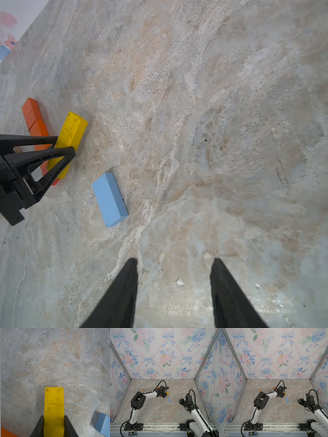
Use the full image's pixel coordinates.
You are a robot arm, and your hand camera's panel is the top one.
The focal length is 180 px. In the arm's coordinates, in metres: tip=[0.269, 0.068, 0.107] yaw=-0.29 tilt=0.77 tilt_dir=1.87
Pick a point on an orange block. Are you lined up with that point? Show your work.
Orange block: at (34, 119)
Spot straight below the gripper: (223, 233)
Gap right in the image ≈ -0.342 m
Gap up in the image ≈ 0.160 m
Image right, in the arm's axes = (cos(yaw), sin(yaw)) = (cos(-0.29), sin(-0.29)) = (0.958, -0.286)
Image up, in the arm's axes = (-sin(yaw), cos(yaw)) = (0.286, 0.958)
Move = gap right * image right + gap up * image up = -0.342 * (0.958, -0.286) + 0.160 * (0.286, 0.958) = (-0.282, 0.251) m
Goal = tip + move = (0.269, 0.068) + (-0.282, 0.251) = (-0.013, 0.319) m
Distance to move = sqrt((-0.282)^2 + 0.251^2) = 0.378 m
Lined up (within 0.02 m)? 0.378 >= 0.02, so no
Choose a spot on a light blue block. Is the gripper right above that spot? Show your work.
Light blue block: at (110, 199)
Spot straight below the gripper: (223, 233)
Gap right in the image ≈ -0.139 m
Gap up in the image ≈ 0.028 m
Image right, in the arm's axes = (cos(yaw), sin(yaw)) = (cos(-0.29), sin(-0.29)) = (0.958, -0.286)
Image up, in the arm's axes = (-sin(yaw), cos(yaw)) = (0.286, 0.958)
Move = gap right * image right + gap up * image up = -0.139 * (0.958, -0.286) + 0.028 * (0.286, 0.958) = (-0.125, 0.067) m
Goal = tip + move = (0.269, 0.068) + (-0.125, 0.067) = (0.144, 0.135) m
Distance to move = sqrt((-0.125)^2 + 0.067^2) = 0.142 m
Lined up (within 0.02 m)? 0.142 >= 0.02, so no
